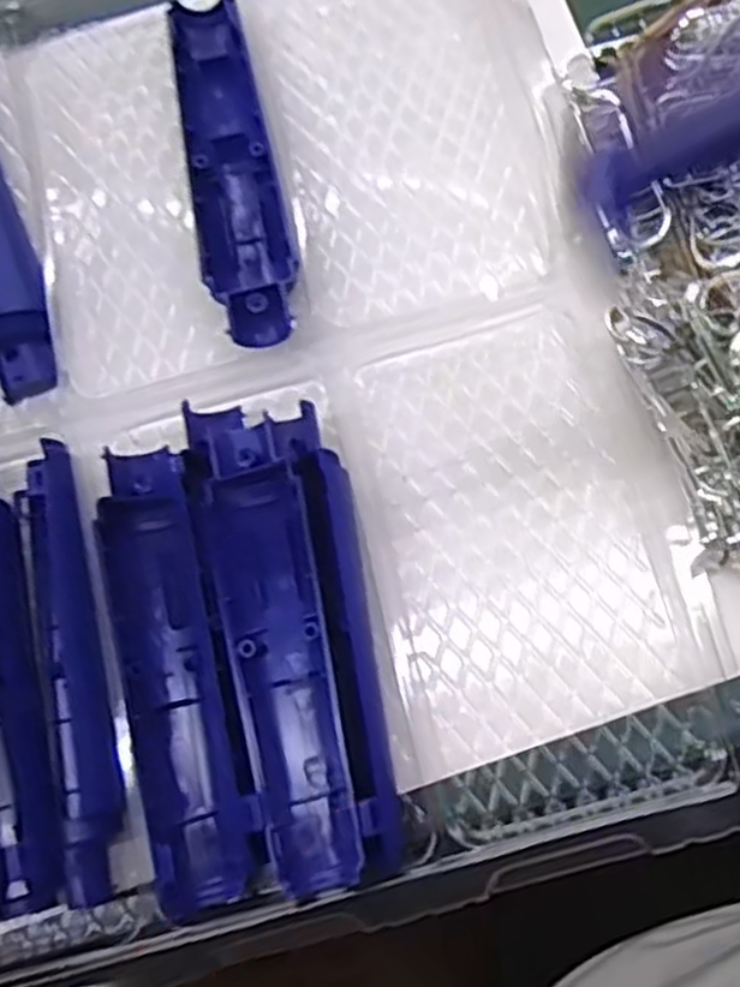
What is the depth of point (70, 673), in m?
0.328
